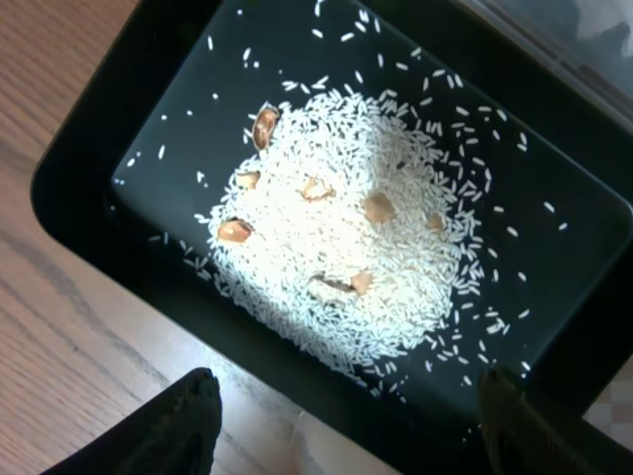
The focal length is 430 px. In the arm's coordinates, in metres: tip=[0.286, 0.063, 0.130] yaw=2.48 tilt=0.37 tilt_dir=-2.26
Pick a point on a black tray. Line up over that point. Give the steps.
Black tray: pixel (575, 342)
Where the gripper would land: (341, 280)
Gap right in the picture ≈ 0.126 m
Gap up in the picture ≈ -0.031 m
Picture right, in the arm's axes = (cos(yaw), sin(yaw)) = (cos(2.48), sin(2.48)) = (-0.789, 0.614)
Picture up, in the arm's axes = (-sin(yaw), cos(yaw)) = (-0.614, -0.789)
Move = gap right · picture right + gap up · picture up = 0.126 · (-0.789, 0.614) + (-0.031) · (-0.614, -0.789) = (-0.080, 0.102) m
Goal = tip + move = (0.286, 0.063) + (-0.080, 0.102) = (0.206, 0.165) m
Length of the move = √((-0.080)² + 0.102²) = 0.130 m
Lined up before the move (within 0.02 m)? 0.130 ≥ 0.02, so no
